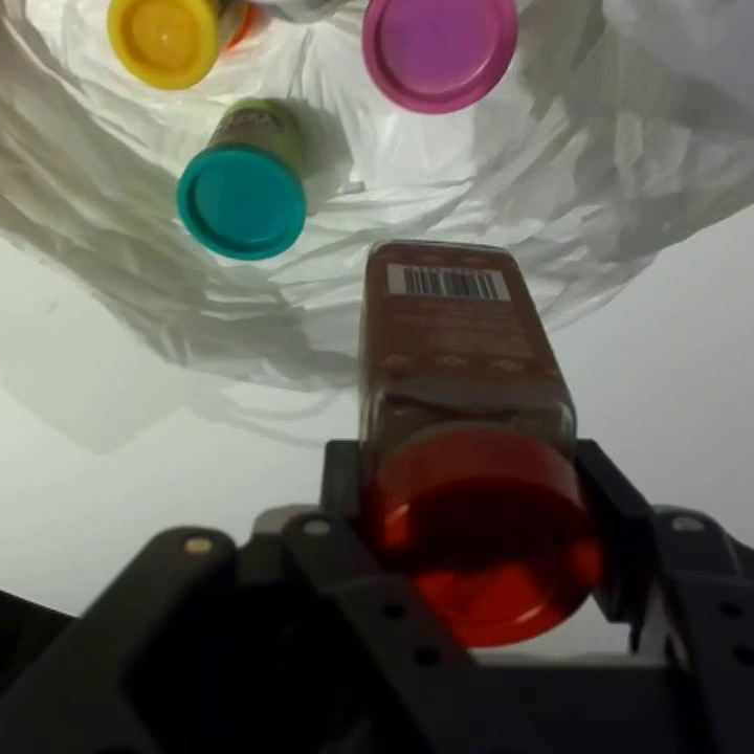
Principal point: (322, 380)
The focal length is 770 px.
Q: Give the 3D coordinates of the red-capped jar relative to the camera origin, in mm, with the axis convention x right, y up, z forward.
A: (28, -25, 136)
